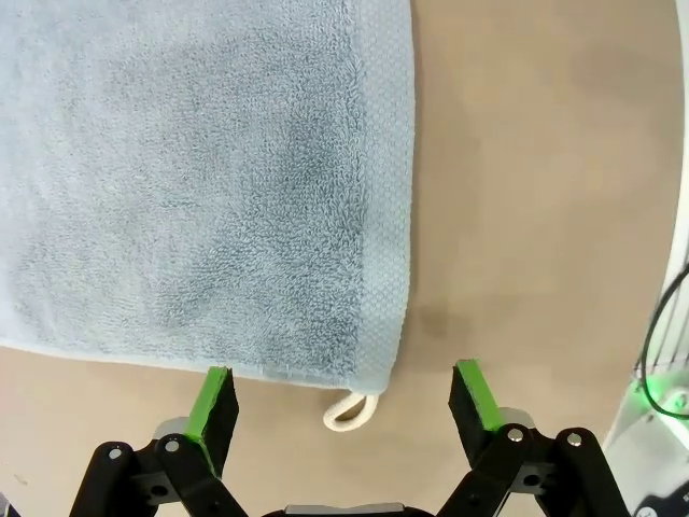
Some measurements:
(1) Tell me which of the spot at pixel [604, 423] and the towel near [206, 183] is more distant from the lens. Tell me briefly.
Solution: The spot at pixel [604, 423] lies farther out.
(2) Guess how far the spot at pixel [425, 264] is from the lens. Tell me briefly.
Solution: The spot at pixel [425, 264] sits about 14.7 centimetres away.
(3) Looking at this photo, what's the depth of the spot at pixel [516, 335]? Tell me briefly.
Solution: It's about 15.5 centimetres away.
